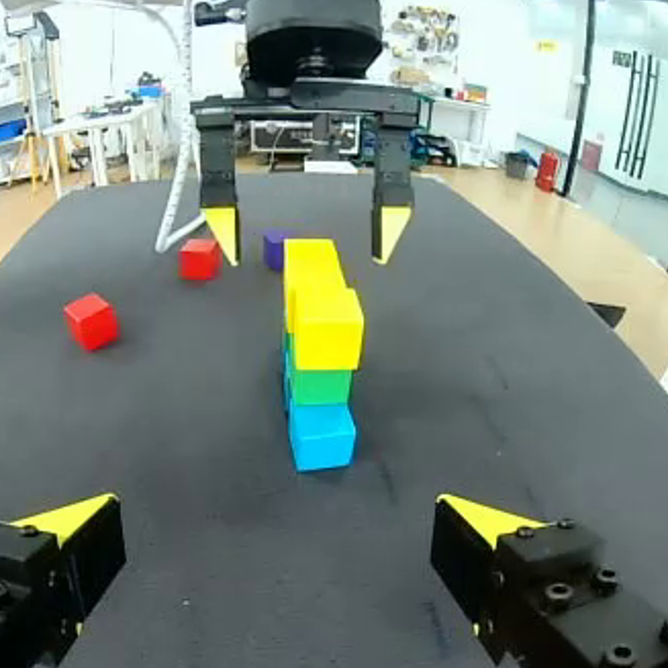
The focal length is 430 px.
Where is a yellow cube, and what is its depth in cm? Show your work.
Location: (327, 315)
Edges: (327, 287), (327, 368)
Span in pixels = 368 - 287 = 81 px
True span ~ 4.0 cm
Depth = focal length * true span / span in pixels = 430 * 4.0 / 81 = 21.2 cm
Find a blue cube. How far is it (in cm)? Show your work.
Location: (323, 432)
Edges: (291, 437), (354, 437)
Span in pixels = 354 - 291 = 63 px
True span ~ 3.3 cm
Depth = focal length * true span / span in pixels = 430 * 3.3 / 63 = 22.5 cm
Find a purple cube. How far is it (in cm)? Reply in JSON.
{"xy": [272, 242], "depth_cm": 40.5}
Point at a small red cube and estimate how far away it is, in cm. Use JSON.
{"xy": [201, 254], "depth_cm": 38.5}
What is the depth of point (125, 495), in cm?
21.4
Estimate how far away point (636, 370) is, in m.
0.306
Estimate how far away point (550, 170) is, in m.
3.753
